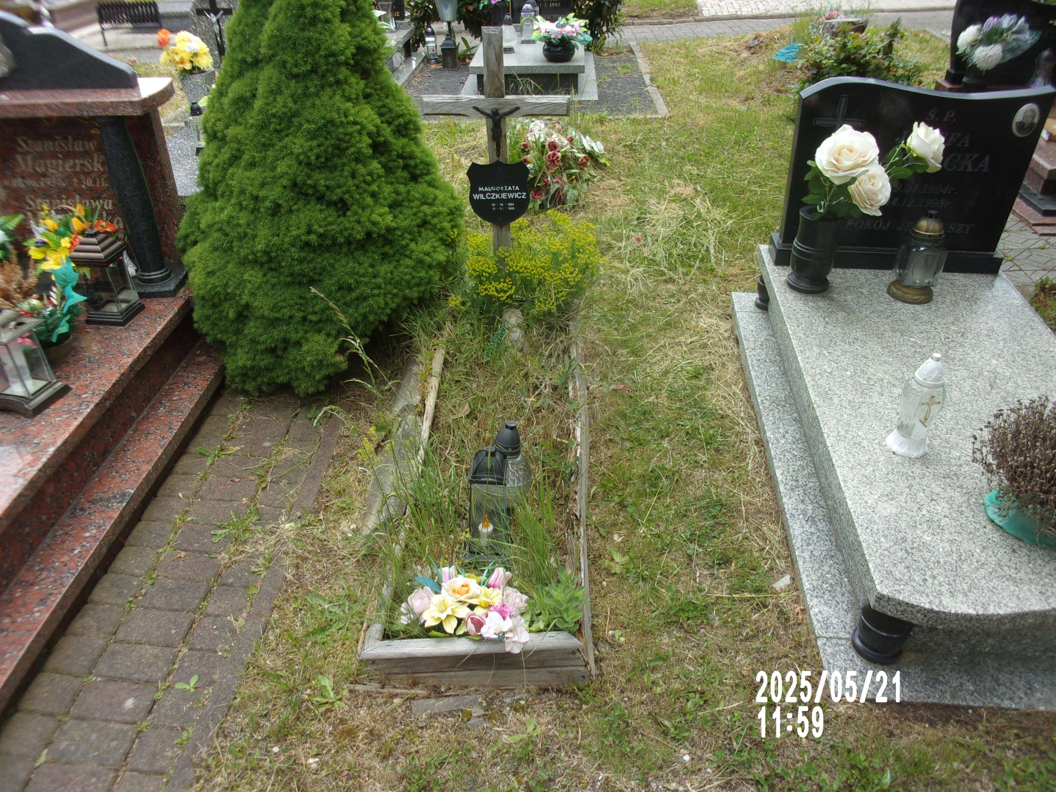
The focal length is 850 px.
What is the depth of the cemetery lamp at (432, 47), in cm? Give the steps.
Edges: (428, 26), (433, 63)
True size ~ 37.8 cm
Size in the image = sqrt((433 - 428)**2 + (63 - 26)**2) = 37 px
Distance = focal length * true size / size in the image = 850 * 37.8 / 37 = 868.4 cm
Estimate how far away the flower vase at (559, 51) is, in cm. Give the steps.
Edges: (542, 51), (575, 51)
True size ~ 27.9 cm
Size in the image = 575 - 542 = 33 px
Distance = focal length * true size / size in the image = 850 * 27.9 / 33 = 718.6 cm
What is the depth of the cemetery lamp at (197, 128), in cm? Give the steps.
Edges: (195, 102), (197, 154)
True size ~ 29.3 cm
Size in the image = sqrt((197 - 195)**2 + (154 - 102)**2) = 52 px
Distance = focal length * true size / size in the image = 850 * 29.3 / 52 = 478.9 cm
